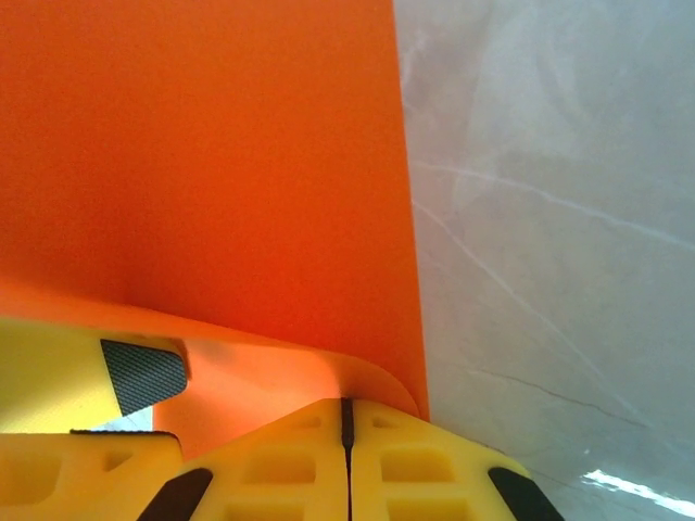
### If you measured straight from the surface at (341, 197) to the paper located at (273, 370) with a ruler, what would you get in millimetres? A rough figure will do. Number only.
50

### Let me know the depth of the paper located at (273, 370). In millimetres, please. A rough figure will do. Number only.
100

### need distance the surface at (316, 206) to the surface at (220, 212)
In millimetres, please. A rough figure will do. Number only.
22

